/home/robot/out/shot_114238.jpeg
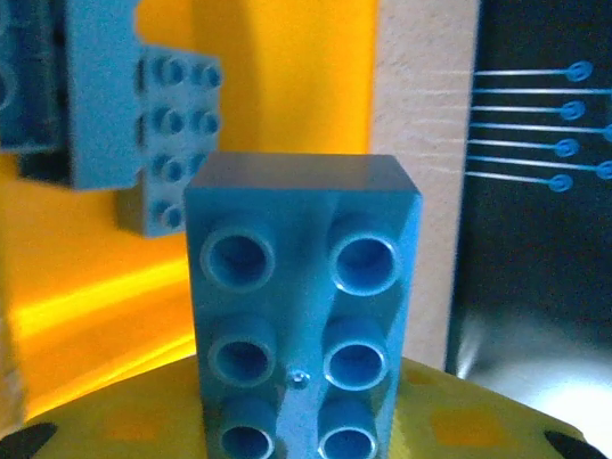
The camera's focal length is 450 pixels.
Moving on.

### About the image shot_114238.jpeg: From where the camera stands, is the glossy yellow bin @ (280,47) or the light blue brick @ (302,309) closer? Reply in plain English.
The light blue brick sits closer.

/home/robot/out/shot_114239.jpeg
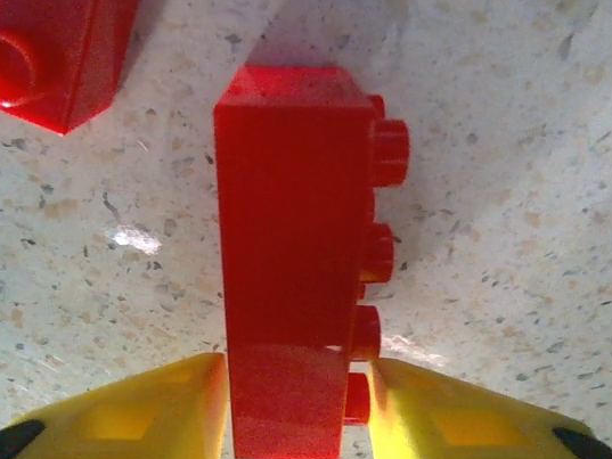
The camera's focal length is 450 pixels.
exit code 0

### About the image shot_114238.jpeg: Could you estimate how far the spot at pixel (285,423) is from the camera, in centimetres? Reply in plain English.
It's 7.7cm away.

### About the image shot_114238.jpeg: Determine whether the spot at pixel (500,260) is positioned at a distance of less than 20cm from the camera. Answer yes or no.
no

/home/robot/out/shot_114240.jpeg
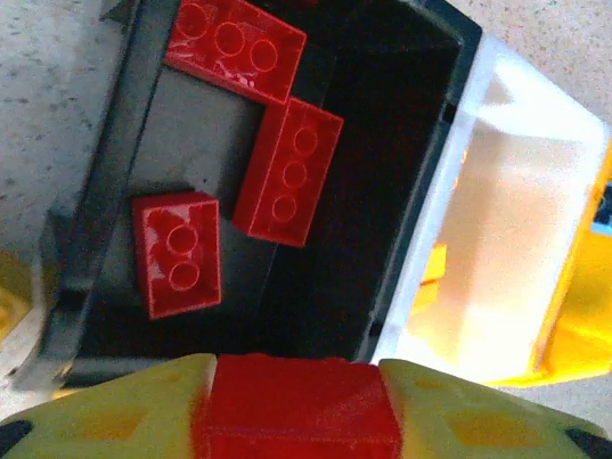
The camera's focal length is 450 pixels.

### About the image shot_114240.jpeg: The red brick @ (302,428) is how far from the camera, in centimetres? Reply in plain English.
The camera is 7.3cm from the red brick @ (302,428).

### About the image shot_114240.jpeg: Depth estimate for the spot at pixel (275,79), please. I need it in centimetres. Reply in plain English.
Depth: 18.8cm.

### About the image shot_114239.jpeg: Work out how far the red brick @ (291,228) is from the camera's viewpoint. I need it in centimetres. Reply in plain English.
About 5.8cm from the camera.

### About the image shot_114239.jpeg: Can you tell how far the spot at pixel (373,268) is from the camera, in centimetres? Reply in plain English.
Looks like 6.3cm.

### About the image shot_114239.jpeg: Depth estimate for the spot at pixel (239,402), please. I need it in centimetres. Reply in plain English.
About 7.3cm.

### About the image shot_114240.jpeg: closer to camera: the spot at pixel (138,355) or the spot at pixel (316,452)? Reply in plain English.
The spot at pixel (316,452), it seems.

